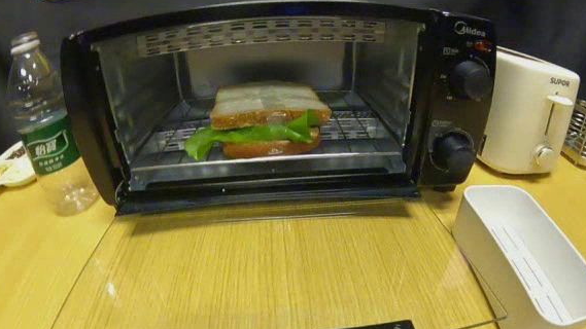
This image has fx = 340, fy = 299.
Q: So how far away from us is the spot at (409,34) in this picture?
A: Around 0.236 metres
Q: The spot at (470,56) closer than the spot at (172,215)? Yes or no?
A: Yes
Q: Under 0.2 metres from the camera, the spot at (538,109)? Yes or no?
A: No
